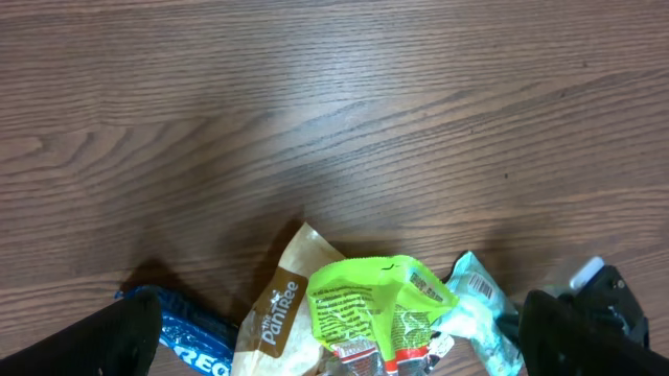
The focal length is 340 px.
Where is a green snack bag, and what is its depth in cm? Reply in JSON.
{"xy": [379, 298], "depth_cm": 25.4}
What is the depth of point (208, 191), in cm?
29.9
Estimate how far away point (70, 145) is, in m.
0.276
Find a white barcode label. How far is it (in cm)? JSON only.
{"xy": [479, 285], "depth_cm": 32.9}
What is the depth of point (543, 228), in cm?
35.7
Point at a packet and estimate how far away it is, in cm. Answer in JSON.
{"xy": [277, 350], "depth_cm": 27.8}
